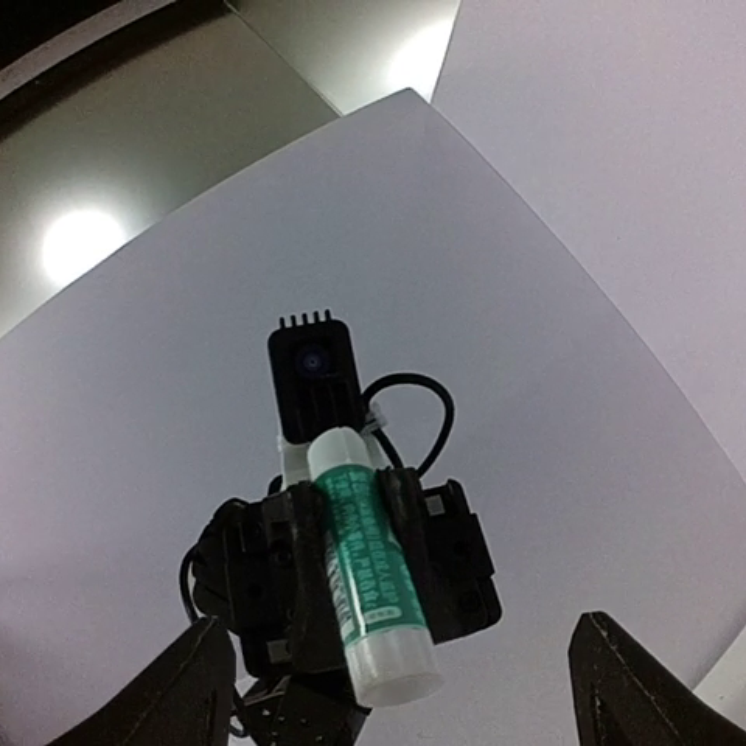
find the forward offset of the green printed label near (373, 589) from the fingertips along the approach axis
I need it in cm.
1.8

